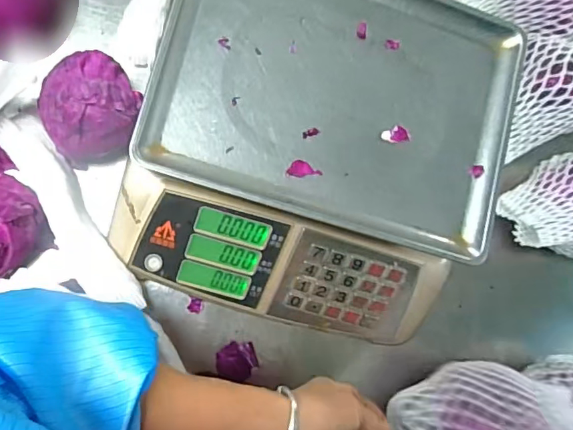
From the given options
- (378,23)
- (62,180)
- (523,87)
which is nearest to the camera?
(62,180)

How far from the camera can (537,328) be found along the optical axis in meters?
0.695

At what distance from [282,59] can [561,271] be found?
1.621 ft

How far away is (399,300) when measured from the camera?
526 millimetres

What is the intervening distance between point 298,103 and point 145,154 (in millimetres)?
152

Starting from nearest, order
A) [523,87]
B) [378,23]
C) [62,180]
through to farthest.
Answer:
[62,180] < [378,23] < [523,87]

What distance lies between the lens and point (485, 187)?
0.489 m

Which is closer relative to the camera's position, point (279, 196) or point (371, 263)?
point (279, 196)

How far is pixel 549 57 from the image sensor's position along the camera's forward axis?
0.548 metres

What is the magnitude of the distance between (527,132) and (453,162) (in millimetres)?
114

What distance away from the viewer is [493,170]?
1.633ft

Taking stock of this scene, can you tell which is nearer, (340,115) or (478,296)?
(340,115)

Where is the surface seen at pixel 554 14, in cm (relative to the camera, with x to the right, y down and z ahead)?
(27.7, -21.3, 57.0)

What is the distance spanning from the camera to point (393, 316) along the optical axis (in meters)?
0.533

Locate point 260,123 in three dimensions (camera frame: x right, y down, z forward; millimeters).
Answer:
(-26, -83, 441)

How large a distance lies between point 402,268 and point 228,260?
6.85 inches

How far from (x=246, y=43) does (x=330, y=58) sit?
0.265ft

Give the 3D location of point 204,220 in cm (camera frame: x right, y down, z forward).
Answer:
(-8.0, 0.5, 45.9)

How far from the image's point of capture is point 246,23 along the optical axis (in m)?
0.442

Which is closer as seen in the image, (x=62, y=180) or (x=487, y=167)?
(x=62, y=180)

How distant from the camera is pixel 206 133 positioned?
16.67 inches

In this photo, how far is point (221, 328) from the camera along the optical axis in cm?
52.3

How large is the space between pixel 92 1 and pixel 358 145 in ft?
1.086
